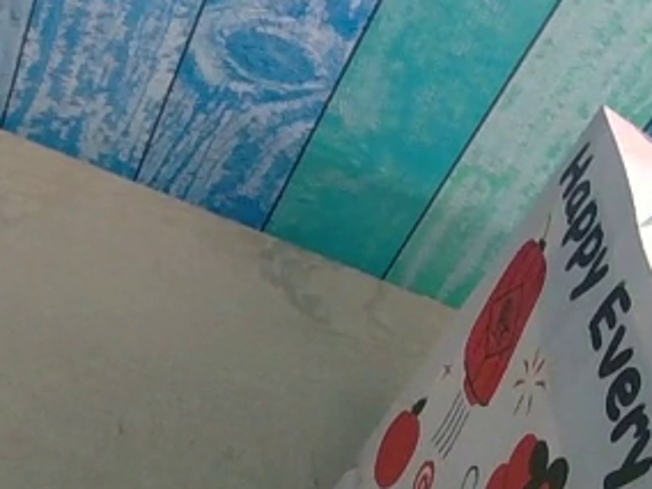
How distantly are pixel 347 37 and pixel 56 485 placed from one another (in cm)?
31.1

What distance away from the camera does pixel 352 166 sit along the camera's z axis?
60.4cm

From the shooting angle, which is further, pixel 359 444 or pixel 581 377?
pixel 359 444

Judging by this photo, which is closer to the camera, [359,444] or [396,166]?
[359,444]

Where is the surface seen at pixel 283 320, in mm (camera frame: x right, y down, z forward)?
(-27, 48, 559)

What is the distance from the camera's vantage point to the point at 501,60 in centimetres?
55.8

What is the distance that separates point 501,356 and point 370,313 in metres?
0.304

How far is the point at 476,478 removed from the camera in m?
0.280

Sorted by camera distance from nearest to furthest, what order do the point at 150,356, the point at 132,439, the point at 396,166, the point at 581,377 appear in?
the point at 581,377, the point at 132,439, the point at 150,356, the point at 396,166

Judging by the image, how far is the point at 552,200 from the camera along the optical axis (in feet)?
1.015

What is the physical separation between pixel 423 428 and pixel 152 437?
6.63 inches

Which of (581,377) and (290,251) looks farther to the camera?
(290,251)

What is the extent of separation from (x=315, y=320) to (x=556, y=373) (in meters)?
0.323

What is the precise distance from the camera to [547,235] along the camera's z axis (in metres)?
0.301

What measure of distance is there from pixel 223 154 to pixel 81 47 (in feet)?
0.374

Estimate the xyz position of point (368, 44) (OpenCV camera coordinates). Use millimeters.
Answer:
(26, -122, 555)

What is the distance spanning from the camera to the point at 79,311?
49.1cm

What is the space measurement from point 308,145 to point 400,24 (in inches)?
3.98

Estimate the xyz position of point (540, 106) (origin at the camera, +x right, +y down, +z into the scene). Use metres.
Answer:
(0.135, -0.086, 0.575)

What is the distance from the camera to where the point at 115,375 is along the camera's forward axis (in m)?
0.469

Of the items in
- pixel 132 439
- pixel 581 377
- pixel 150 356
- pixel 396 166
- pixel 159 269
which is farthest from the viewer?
pixel 396 166

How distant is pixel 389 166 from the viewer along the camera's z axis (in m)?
0.603

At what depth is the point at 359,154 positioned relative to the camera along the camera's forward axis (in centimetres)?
59.9
